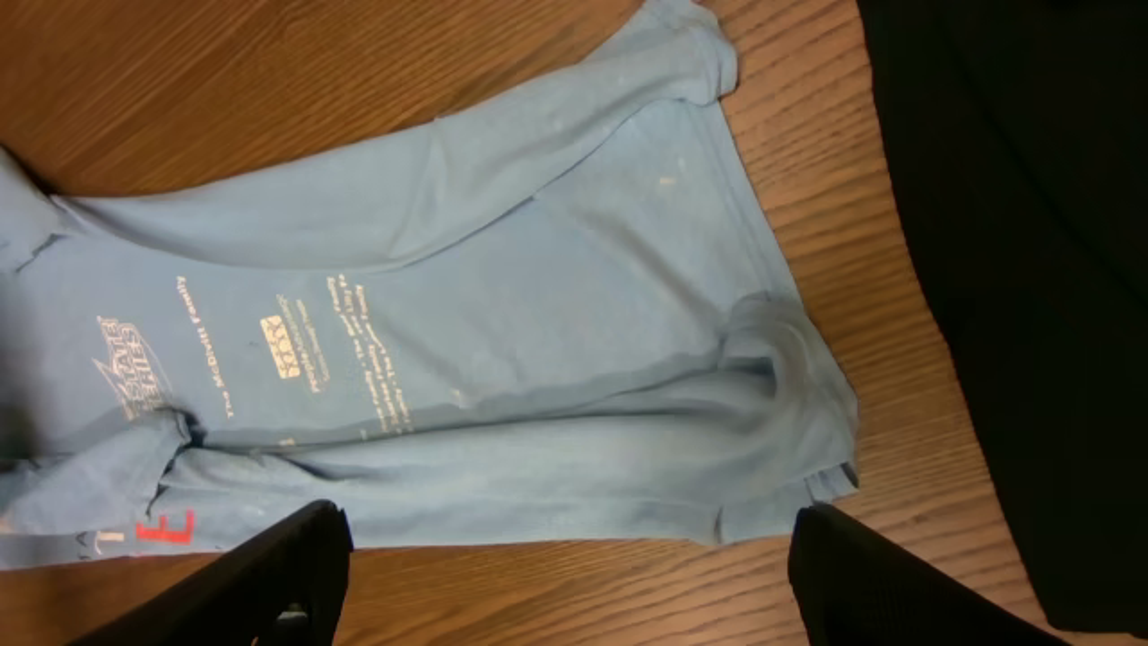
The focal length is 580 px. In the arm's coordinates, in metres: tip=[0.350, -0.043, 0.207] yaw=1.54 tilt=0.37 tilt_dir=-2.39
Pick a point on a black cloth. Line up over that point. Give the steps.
Black cloth: at (1010, 78)
Spot straight below the gripper: (681, 319)
Error right in the image ≈ 0.131 m
Error up in the image ≈ 0.110 m
Image right, in the arm's axes = (cos(yaw), sin(yaw)) = (cos(1.54), sin(1.54)) = (0.031, 1.000)
Image up, in the arm's axes = (-sin(yaw), cos(yaw)) = (-1.000, 0.031)
Move = error right * image right + error up * image up = 0.131 * (0.031, 1.000) + 0.110 * (-1.000, 0.031) = (-0.106, 0.134) m
Target = tip + move = (0.350, -0.043) + (-0.106, 0.134) = (0.244, 0.091) m
Distance to move = sqrt((-0.106)^2 + 0.134^2) = 0.171 m
Lined up before the move (within 0.02 m)? 0.171 >= 0.02, so no
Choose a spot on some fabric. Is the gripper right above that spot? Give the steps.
Fabric: at (452, 325)
Spot straight below the gripper: (681, 319)
Error right in the image ≈ -0.132 m
Error up in the image ≈ -0.011 m
Image right, in the arm's axes = (cos(yaw), sin(yaw)) = (cos(1.54), sin(1.54)) = (0.031, 1.000)
Image up, in the arm's axes = (-sin(yaw), cos(yaw)) = (-1.000, 0.031)
Move = error right * image right + error up * image up = -0.132 * (0.031, 1.000) + (-0.011) * (-1.000, 0.031) = (0.007, -0.132) m
Target = tip + move = (0.350, -0.043) + (0.007, -0.132) = (0.357, -0.175) m
Distance to move = sqrt(0.007^2 + (-0.132)^2) = 0.132 m
Lined up (within 0.02 m)? 0.132 >= 0.02, so no
